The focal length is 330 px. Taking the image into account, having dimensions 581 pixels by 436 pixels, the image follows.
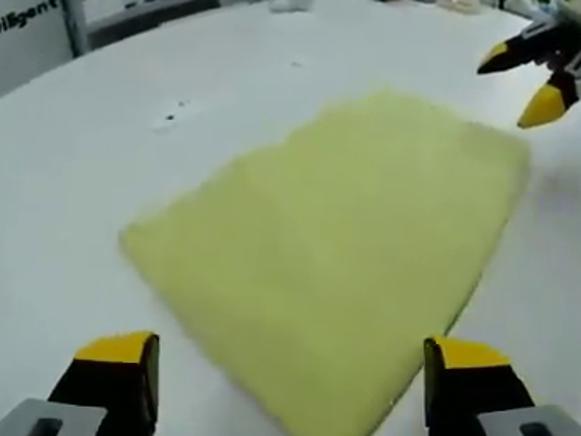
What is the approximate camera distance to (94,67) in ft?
1.934

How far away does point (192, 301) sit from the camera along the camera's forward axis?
20.3cm

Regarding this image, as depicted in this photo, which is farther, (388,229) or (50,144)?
(50,144)

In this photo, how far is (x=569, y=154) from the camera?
12.34 inches

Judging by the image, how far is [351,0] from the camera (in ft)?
3.254

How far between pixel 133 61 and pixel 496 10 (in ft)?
5.758

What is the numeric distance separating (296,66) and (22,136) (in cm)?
46.8

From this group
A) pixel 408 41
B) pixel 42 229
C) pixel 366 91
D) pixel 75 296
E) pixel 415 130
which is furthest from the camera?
pixel 408 41

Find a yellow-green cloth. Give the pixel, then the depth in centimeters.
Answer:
(334, 249), 22.9 centimeters

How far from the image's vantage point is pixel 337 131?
0.335 meters

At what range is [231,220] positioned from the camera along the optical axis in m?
0.251

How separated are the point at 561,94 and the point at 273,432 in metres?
0.322

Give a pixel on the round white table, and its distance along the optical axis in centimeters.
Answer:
[22, 228], 25.3 centimeters

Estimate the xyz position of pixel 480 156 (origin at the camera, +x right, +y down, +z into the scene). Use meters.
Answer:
(0.201, -0.062, 0.304)

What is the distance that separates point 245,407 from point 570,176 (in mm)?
402

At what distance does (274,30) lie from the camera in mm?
665

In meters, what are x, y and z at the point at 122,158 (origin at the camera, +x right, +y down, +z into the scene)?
(-0.184, -0.063, 0.324)

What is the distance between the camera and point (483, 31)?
2.493 feet

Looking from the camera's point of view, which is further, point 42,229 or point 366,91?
point 366,91
